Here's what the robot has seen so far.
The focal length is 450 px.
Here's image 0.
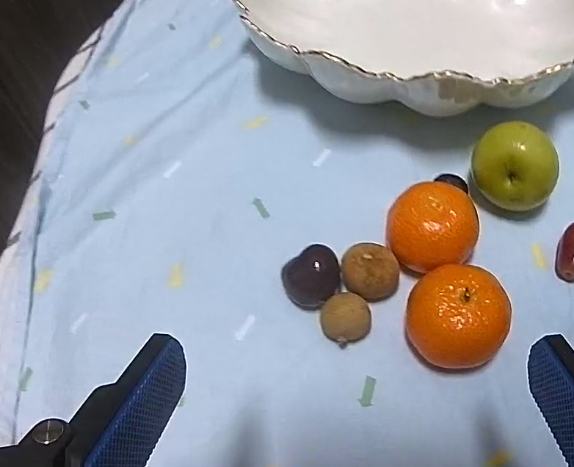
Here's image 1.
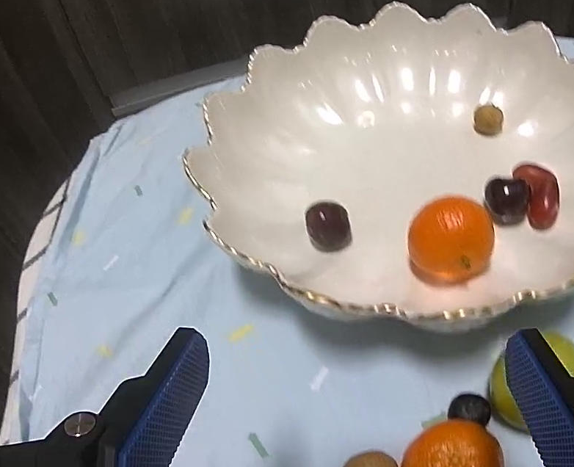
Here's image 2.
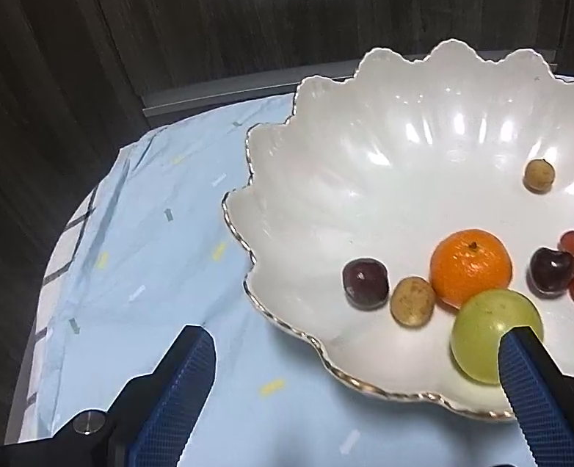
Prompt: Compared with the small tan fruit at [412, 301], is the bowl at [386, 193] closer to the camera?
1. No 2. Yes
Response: 1

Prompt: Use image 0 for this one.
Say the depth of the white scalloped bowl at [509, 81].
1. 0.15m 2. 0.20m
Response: 2

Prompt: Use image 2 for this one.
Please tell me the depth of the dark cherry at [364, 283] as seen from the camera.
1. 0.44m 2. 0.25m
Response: 2

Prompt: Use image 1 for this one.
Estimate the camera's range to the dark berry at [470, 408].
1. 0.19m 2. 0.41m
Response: 1

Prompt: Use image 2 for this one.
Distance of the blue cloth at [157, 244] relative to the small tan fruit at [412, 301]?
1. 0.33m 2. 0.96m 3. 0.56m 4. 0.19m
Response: 4

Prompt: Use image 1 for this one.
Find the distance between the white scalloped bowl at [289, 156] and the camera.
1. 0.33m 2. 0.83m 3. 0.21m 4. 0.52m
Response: 1

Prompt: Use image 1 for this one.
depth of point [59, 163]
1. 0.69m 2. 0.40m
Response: 1

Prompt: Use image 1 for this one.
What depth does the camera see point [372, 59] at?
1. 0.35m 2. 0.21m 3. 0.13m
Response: 1

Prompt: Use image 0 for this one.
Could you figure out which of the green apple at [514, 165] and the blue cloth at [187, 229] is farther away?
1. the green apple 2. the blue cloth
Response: 2

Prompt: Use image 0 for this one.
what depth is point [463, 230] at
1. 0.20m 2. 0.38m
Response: 1

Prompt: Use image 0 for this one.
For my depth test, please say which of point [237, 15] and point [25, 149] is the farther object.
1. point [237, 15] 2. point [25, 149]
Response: 2

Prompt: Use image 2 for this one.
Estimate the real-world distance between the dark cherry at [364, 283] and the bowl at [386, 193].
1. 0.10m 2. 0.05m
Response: 1

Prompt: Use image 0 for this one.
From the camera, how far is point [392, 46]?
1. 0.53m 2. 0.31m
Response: 2

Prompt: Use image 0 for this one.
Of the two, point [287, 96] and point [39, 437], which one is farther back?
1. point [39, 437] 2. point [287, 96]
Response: 2

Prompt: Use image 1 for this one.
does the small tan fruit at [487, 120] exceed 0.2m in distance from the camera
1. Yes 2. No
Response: 1

